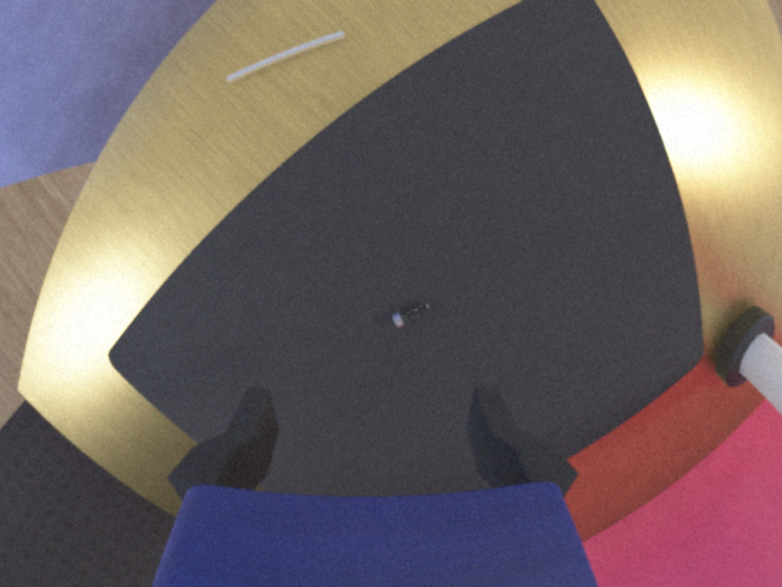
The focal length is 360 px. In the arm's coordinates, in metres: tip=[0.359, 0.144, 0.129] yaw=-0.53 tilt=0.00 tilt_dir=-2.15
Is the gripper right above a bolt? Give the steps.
Bolt: pixel (408, 314)
Where the gripper would land: (371, 314)
Offset right in the picture ≈ 0.022 m
Offset up in the picture ≈ 0.002 m
Picture right, in the arm's axes = (cos(yaw), sin(yaw)) = (cos(-0.53), sin(-0.53)) = (0.863, -0.506)
Picture up, in the arm's axes = (-sin(yaw), cos(yaw)) = (0.506, 0.863)
Move = offset right * picture right + offset up * picture up = 0.022 * (0.863, -0.506) + 0.002 * (0.506, 0.863) = (0.020, -0.009) m
Target = tip + move = (0.359, 0.144) + (0.020, -0.009) = (0.379, 0.135) m
Distance to move = sqrt(0.020^2 + (-0.009)^2) = 0.022 m
Lined up (within 0.02 m)? 0.022 >= 0.02, so no
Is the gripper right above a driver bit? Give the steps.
Driver bit: pixel (285, 55)
Where the gripper would land: (371, 314)
Offset right in the picture ≈ -0.040 m
Offset up in the picture ≈ 0.142 m
Picture right, in the arm's axes = (cos(yaw), sin(yaw)) = (cos(-0.53), sin(-0.53)) = (0.863, -0.506)
Picture up, in the arm's axes = (-sin(yaw), cos(yaw)) = (0.506, 0.863)
Move = offset right * picture right + offset up * picture up = -0.040 * (0.863, -0.506) + 0.142 * (0.506, 0.863) = (0.037, 0.143) m
Target = tip + move = (0.359, 0.144) + (0.037, 0.143) = (0.396, 0.287) m
Distance to move = sqrt(0.037^2 + 0.143^2) = 0.148 m
Lined up (within 0.02 m)? 0.148 >= 0.02, so no
